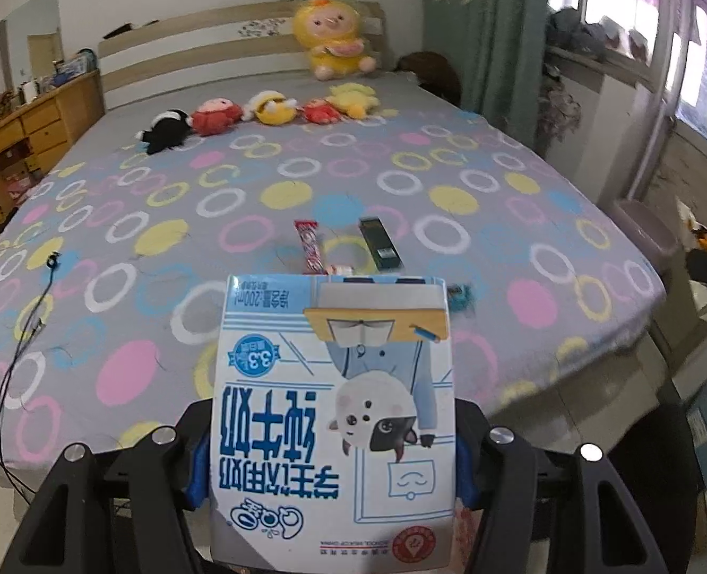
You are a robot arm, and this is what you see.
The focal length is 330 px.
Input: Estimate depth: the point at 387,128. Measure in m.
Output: Close to 0.954 m.
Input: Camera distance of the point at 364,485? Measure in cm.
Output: Maybe 6.7 cm.
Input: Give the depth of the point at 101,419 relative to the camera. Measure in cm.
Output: Maybe 28.9 cm.
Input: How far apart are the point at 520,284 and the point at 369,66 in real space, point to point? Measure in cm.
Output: Looks like 153.3 cm.
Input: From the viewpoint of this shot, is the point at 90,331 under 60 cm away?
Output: Yes.
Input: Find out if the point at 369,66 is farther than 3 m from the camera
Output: No.
